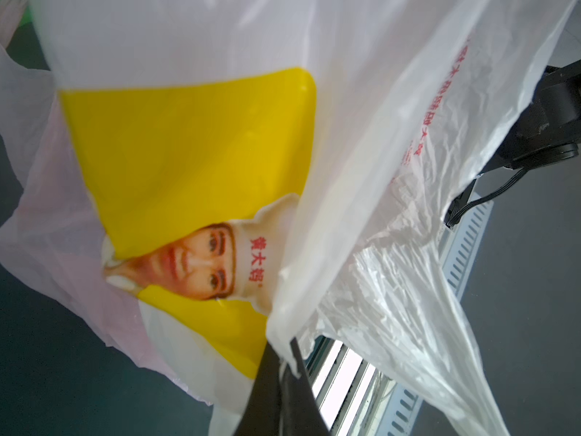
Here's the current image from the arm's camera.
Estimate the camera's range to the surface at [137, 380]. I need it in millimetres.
219 mm or so.
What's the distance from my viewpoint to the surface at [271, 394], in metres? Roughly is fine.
Estimated at 0.07 m.
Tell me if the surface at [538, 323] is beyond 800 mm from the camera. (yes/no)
No
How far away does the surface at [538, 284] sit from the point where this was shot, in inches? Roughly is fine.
Roughly 15 in.
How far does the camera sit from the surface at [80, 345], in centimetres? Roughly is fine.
The surface at [80, 345] sits about 21 cm away.
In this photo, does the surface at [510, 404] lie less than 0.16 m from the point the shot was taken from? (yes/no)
No
